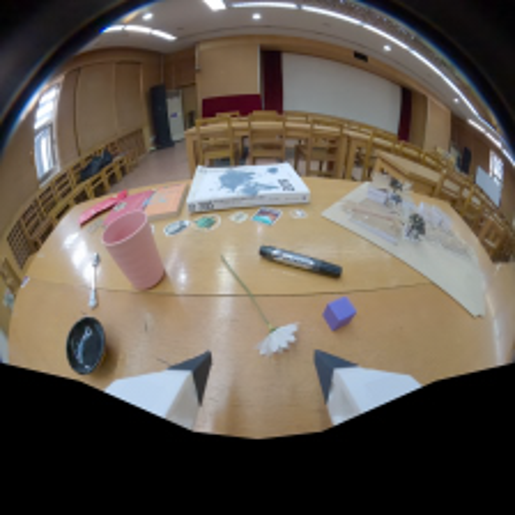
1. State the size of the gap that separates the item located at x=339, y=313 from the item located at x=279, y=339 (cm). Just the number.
4.4
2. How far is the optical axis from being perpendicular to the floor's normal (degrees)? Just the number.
44
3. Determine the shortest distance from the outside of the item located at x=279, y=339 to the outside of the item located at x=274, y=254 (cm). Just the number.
10.0
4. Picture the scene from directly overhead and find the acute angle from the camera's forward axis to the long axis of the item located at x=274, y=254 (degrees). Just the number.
65
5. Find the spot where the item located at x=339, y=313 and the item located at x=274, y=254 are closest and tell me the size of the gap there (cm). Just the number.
5.3
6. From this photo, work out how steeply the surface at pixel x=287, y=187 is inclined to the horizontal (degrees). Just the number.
3
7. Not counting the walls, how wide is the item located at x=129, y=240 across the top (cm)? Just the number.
7.3
